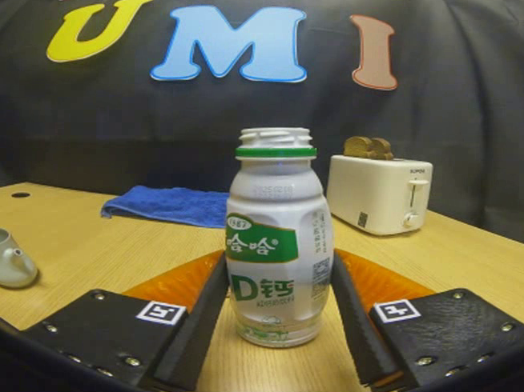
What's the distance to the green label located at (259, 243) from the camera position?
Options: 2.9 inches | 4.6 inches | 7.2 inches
4.6 inches
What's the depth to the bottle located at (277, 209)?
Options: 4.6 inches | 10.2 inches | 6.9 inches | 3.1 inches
4.6 inches
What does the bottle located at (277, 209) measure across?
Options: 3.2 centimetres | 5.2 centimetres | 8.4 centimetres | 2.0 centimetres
5.2 centimetres
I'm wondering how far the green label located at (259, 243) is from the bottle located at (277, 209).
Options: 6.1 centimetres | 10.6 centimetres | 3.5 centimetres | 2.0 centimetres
2.0 centimetres
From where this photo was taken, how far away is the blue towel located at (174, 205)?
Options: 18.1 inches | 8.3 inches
18.1 inches
